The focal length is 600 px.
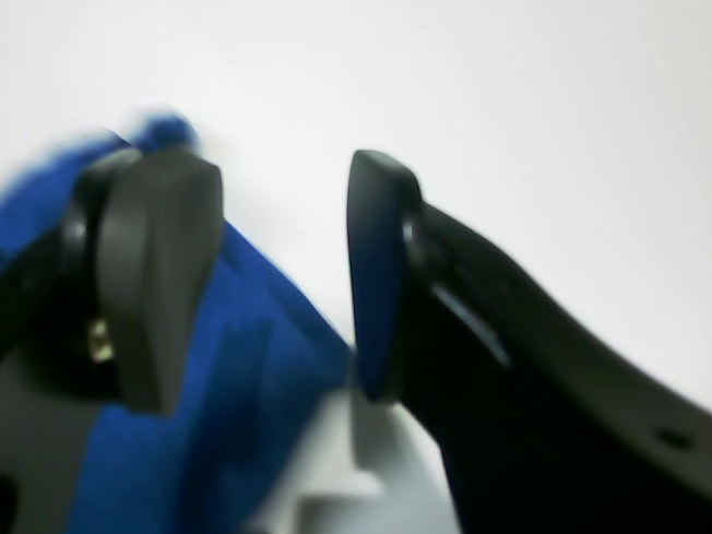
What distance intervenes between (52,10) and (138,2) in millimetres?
66

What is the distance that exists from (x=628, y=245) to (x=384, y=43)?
0.498ft

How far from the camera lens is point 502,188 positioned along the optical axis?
0.27 m

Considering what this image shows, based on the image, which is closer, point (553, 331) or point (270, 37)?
point (553, 331)

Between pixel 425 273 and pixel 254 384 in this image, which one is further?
pixel 254 384

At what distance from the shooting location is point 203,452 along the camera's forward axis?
25.1 cm

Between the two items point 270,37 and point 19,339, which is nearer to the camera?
point 19,339

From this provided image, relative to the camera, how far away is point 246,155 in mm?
304

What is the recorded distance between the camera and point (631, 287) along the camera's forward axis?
0.25 metres

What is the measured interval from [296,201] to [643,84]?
164 millimetres

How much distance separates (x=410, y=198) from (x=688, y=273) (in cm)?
19.9

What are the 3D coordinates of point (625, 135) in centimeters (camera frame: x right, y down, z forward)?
(11.5, -5.7, 26.8)

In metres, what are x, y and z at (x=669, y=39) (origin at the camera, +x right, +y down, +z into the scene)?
(0.139, -0.102, 0.275)

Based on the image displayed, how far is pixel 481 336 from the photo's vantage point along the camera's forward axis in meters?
0.07

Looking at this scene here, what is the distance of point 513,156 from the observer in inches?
10.84

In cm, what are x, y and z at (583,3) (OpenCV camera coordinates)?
(10.8, -12.6, 28.9)

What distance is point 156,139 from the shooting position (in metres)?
0.30

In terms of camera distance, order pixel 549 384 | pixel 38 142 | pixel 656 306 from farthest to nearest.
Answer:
pixel 38 142, pixel 656 306, pixel 549 384

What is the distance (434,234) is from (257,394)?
0.18 meters

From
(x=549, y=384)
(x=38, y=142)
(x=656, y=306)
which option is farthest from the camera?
(x=38, y=142)

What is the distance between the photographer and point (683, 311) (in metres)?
0.24

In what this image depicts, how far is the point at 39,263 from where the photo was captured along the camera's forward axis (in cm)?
8.1

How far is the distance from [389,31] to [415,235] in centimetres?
25.0
